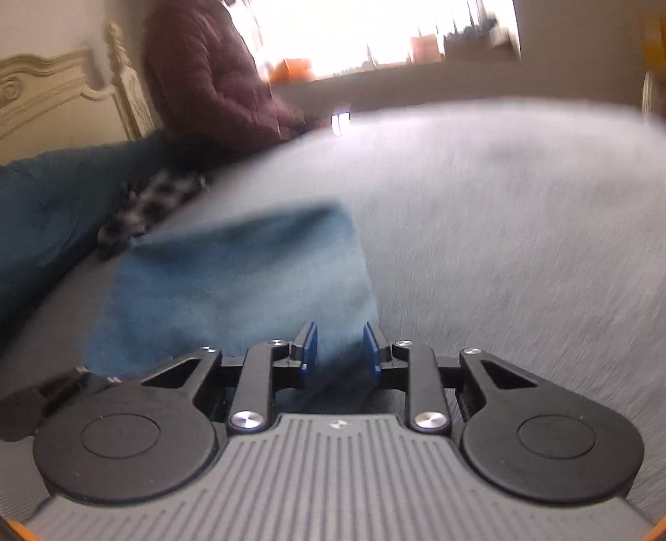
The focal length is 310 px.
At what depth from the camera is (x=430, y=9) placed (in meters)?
1.335

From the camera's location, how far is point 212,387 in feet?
0.251

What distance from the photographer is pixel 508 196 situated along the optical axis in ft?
1.154

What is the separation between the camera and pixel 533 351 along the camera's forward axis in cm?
17.5

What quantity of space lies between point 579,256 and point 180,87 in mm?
871

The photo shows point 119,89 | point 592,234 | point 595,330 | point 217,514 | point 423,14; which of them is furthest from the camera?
point 423,14

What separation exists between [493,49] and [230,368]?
1603 mm

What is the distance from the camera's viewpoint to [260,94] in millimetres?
821

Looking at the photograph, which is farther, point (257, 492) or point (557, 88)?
point (557, 88)

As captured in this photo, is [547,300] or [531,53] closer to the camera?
[547,300]

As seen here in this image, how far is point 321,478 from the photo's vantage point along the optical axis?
0.141ft

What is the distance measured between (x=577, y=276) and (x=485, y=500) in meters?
0.258

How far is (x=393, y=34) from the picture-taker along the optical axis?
59.37 inches

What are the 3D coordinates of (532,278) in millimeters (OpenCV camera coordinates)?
(164, 12, 228)

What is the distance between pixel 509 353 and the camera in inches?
7.12

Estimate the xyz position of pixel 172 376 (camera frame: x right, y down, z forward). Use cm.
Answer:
(-4.7, 3.2, 7.5)

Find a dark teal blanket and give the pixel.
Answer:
(45, 212)

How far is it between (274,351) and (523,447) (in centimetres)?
7.6
